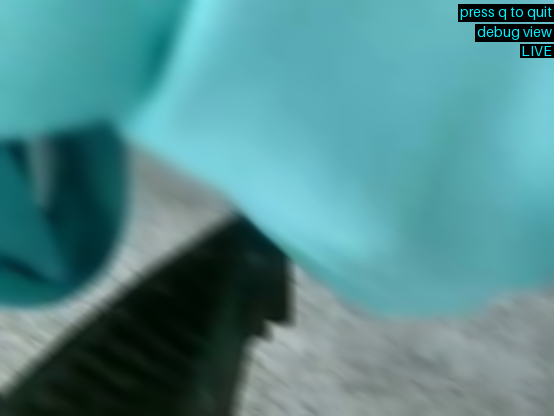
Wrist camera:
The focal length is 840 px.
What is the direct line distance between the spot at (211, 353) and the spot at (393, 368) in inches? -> 2.5 inches
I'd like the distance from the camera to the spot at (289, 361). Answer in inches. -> 6.6 inches
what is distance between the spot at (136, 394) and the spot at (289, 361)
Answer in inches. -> 3.0 inches
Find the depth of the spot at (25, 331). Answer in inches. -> 7.5 inches
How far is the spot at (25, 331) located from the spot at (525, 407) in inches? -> 4.1 inches
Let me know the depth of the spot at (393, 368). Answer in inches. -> 6.2 inches
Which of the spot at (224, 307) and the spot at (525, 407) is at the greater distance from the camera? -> The spot at (525, 407)
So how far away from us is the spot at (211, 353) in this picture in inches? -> 4.0 inches
